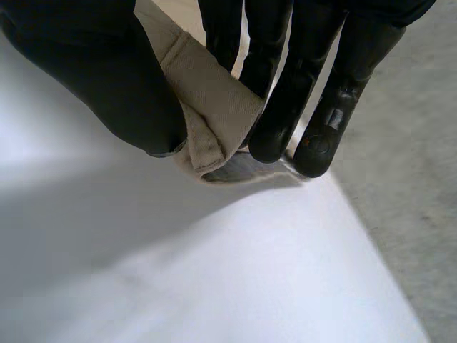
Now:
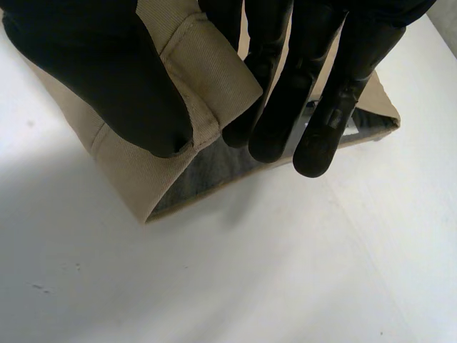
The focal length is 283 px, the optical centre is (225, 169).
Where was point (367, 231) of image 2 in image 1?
out of view
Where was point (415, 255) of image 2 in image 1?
out of view
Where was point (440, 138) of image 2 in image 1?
[298, 254]
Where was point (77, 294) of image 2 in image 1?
out of view
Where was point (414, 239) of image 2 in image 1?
out of view
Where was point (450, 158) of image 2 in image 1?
[307, 278]
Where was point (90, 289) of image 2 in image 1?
out of view
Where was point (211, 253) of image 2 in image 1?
out of view
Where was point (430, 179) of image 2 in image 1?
[282, 319]
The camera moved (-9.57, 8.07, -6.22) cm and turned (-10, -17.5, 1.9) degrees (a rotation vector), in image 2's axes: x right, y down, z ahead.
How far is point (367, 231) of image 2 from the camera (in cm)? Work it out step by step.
Same point in image 1: out of view, so can't triangulate
Depth by eye ≈ 23.4 cm
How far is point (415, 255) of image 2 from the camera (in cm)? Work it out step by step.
Same point in image 1: out of view, so can't triangulate
Depth by eye ≈ 25.5 cm
